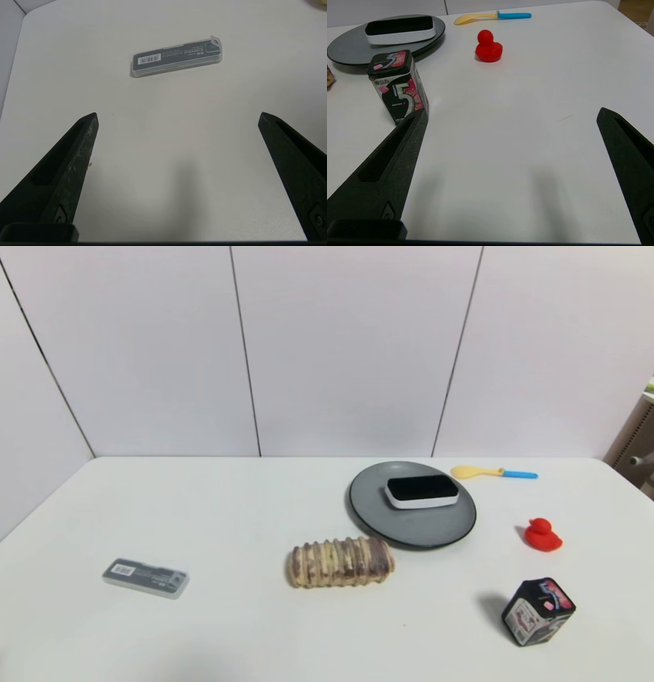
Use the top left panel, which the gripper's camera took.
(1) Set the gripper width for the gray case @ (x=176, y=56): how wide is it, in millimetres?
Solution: Best guess: 35mm.
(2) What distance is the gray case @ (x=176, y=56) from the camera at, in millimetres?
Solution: 302mm from the camera.
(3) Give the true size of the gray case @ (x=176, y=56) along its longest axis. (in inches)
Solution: around 5.0in
